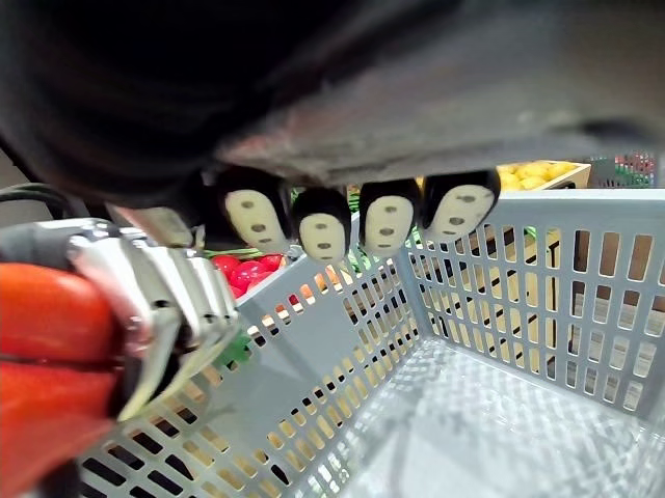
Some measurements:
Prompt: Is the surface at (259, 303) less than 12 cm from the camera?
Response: No

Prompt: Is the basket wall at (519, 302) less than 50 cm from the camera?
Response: Yes

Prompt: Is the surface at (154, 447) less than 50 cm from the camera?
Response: Yes

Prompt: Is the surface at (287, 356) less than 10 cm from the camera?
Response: No

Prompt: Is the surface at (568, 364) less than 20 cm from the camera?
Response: No

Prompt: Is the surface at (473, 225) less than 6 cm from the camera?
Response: No

